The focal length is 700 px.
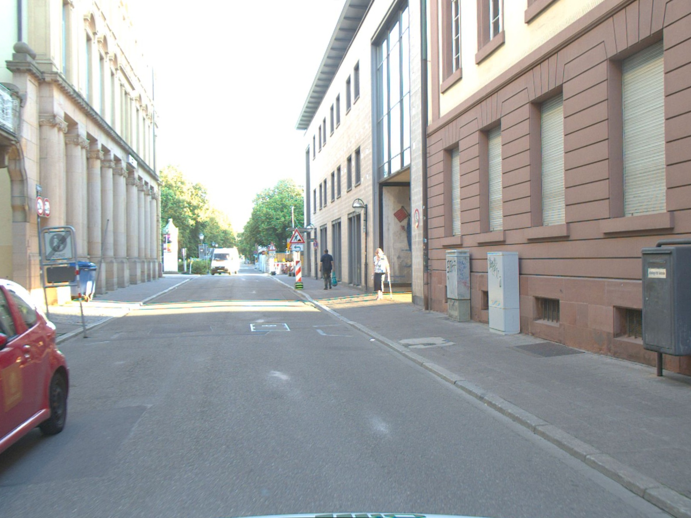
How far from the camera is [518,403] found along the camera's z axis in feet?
24.1

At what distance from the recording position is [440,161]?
716 inches

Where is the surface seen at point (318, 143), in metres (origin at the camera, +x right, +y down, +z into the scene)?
(-1.79, -7.28, 46.15)

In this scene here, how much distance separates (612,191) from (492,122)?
16.3ft

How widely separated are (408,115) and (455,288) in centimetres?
735

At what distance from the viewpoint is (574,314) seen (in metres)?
11.0

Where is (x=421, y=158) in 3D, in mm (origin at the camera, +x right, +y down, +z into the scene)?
(2199, -2769, 20169)

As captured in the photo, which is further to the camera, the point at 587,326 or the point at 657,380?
the point at 587,326

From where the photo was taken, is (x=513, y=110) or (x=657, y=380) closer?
(x=657, y=380)

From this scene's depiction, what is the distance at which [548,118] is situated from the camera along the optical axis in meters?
12.4

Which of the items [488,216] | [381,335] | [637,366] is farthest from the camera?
[488,216]

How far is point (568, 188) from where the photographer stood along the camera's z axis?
1117 centimetres

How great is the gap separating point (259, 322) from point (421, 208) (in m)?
6.16

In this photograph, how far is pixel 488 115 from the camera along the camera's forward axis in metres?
14.7

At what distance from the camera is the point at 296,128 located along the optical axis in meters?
56.0

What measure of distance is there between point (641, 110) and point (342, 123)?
86.3ft

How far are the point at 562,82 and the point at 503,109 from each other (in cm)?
250

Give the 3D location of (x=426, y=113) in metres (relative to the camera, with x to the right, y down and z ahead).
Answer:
(2.31, -3.98, 20.03)

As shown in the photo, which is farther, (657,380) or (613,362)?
(613,362)

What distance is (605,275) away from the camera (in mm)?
10185

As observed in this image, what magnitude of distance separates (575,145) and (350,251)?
77.0ft

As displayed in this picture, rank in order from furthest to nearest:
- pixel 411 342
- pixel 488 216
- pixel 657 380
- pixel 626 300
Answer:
1. pixel 488 216
2. pixel 411 342
3. pixel 626 300
4. pixel 657 380

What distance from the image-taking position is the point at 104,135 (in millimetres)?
31580
